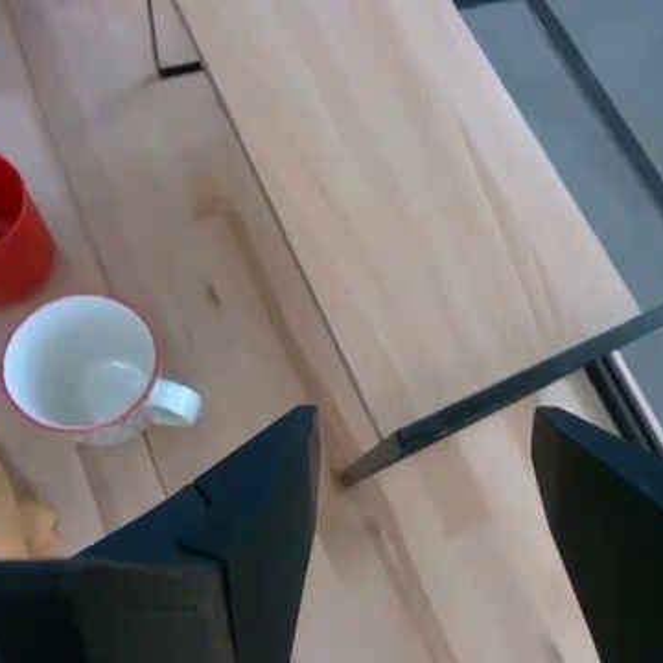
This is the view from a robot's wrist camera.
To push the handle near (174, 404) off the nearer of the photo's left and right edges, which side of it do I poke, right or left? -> right
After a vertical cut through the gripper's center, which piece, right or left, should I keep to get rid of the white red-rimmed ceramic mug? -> right
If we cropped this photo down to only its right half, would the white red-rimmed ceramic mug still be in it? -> no
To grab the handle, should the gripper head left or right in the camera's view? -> left
